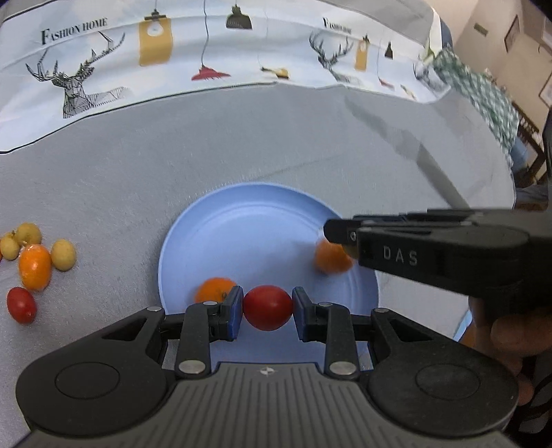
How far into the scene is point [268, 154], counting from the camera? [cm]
Depth: 33.4 cm.

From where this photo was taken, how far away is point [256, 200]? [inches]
Somewhere near 10.5 in.

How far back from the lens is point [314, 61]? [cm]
Depth: 57.1 cm.

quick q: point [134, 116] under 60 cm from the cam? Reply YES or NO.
YES

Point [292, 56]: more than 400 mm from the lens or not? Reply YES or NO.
YES

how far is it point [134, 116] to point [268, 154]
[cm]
Looks like 20.6 cm.

